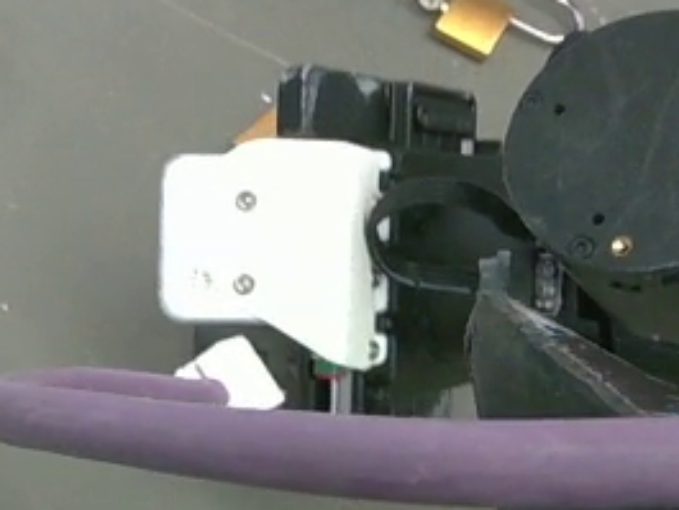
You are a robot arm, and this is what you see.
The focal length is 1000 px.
Input: How far back from the lens is point column 575, row 147?
a) 136 mm b) 212 mm
Output: b) 212 mm
Input: For this image, determine the depth of point column 121, row 419.
a) 94 mm b) 184 mm c) 362 mm d) 48 mm
Output: a) 94 mm
Input: How far apart, point to point, are point column 575, row 147 and point column 649, row 116? A rough figure will do.
Output: 15 mm.
Input: Camera distance of point column 201, row 49?
a) 515 mm b) 929 mm c) 285 mm
Output: a) 515 mm
Input: what is distance of point column 490, row 262 to the camera
a) 265 mm b) 415 mm
Output: a) 265 mm
Input: which one closer to camera, point column 649, row 116 or point column 231, row 6?
a) point column 649, row 116 b) point column 231, row 6
Output: a) point column 649, row 116
Input: Would you say point column 613, row 124 sits under 110 mm away from the camera?
a) No b) Yes
Output: a) No
